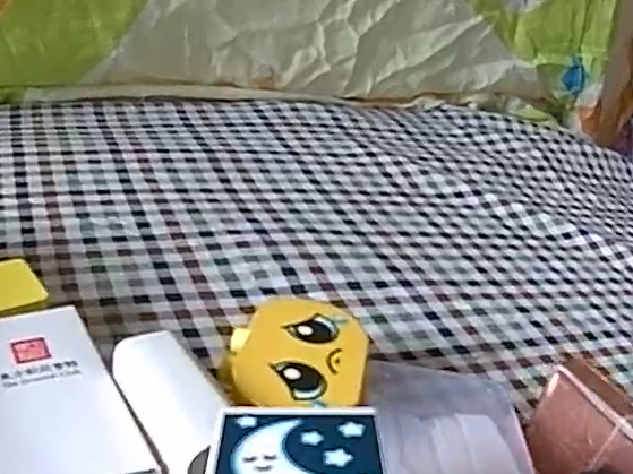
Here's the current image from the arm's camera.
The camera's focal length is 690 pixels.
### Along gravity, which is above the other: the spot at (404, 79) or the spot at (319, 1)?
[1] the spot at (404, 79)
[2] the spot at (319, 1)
[2]

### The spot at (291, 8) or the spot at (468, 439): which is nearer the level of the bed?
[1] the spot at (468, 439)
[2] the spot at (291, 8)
[1]

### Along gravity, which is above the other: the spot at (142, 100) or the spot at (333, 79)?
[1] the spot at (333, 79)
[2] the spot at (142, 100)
[1]

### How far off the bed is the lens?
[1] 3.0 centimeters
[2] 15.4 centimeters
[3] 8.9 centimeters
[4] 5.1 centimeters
[2]

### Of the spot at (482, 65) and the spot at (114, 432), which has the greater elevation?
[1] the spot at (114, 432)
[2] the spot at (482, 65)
[2]

